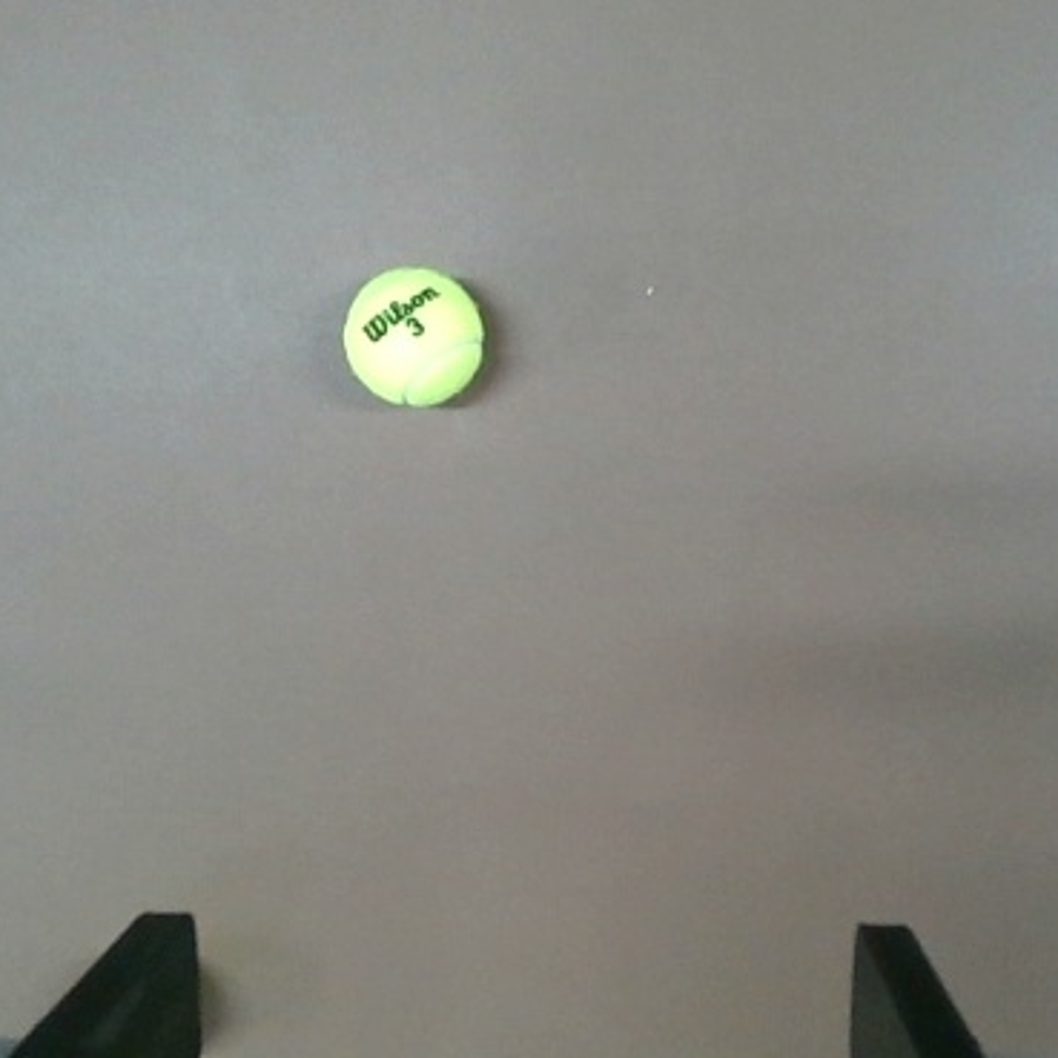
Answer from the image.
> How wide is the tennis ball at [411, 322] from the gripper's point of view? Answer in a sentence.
The estimated width of the tennis ball at [411, 322] is 67 mm.
